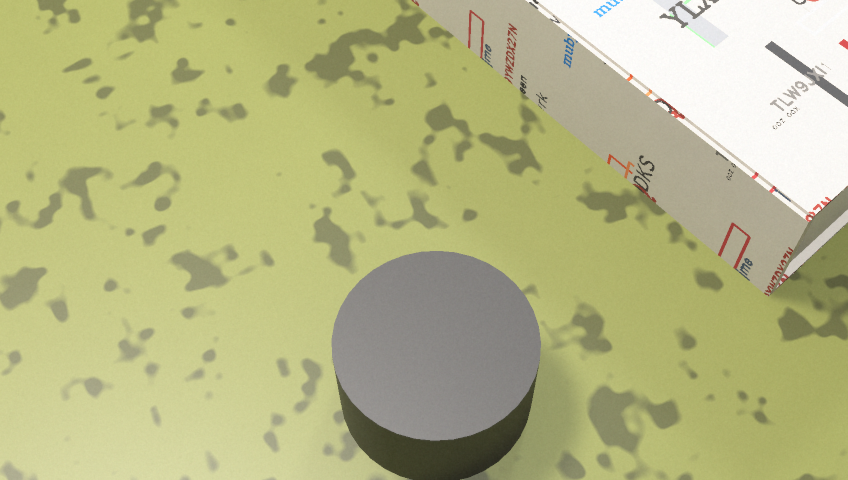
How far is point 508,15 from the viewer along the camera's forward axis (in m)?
0.248

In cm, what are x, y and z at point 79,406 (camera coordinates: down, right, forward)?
(3.3, -6.9, 22.4)

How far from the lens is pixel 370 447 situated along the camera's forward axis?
21.2 centimetres

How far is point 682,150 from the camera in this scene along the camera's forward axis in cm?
22.8

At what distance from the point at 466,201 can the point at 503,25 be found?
0.134 ft

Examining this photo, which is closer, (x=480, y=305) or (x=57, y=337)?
(x=480, y=305)

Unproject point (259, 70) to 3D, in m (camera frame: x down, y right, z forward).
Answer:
(-0.041, -0.039, 0.268)

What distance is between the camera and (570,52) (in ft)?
0.781

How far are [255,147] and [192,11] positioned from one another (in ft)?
0.150

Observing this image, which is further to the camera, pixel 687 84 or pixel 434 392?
pixel 687 84

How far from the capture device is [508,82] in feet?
0.872

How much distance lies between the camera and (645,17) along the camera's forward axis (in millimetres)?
235

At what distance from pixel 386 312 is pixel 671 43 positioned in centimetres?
8.2

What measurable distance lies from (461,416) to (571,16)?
0.295 ft

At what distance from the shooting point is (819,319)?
9.17 inches

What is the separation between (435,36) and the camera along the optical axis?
0.897ft

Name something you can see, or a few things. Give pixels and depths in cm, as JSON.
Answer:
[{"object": "cap", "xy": [436, 364], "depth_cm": 20.3}]
